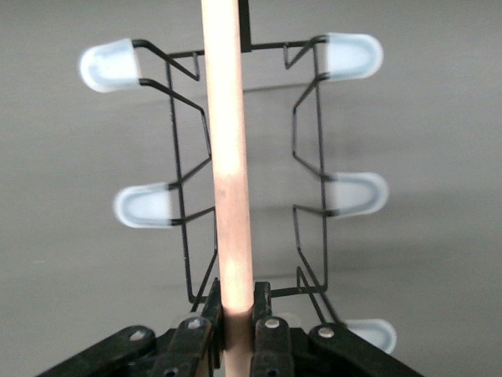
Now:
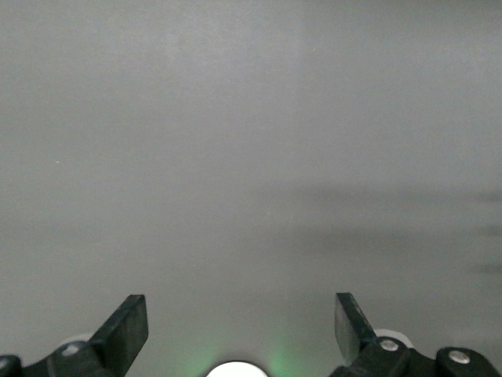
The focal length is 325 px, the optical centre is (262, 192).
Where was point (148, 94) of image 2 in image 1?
[152, 157]
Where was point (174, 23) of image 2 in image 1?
[180, 61]
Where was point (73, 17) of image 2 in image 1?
[46, 69]
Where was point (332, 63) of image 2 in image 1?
[400, 88]
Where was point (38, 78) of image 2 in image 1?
[5, 154]
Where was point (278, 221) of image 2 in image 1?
[346, 308]
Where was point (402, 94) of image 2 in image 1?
[500, 118]
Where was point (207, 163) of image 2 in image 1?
hidden
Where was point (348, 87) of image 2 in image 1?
[425, 117]
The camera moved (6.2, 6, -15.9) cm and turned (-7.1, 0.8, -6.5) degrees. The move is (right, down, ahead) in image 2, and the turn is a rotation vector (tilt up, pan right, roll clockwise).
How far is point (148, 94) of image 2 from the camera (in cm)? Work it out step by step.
In image 1: (152, 157)
Lens distortion: small
Without the rotation = (152, 157) rotated by (7.1, -0.8, 6.5) degrees = (151, 102)
Parallax in y = 102 - 94 = 8 px, too small to triangulate
Estimated depth ≈ 55.6 cm
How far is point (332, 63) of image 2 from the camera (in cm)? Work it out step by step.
In image 1: (400, 88)
Lens distortion: small
Without the rotation = (400, 88) rotated by (7.1, -0.8, 6.5) degrees = (415, 60)
Parallax in x = 415 - 332 = 83 px
Pixels from centre = 415 - 262 = 153 px
Depth = (focal length · move right - pixels from centre · move ahead) / parallax = (325 · 6.2 - 153 · (-15.9)) / 83 = (2015 - (-2432.7)) / 83 = 4447.7 / 83 = 53.6 cm
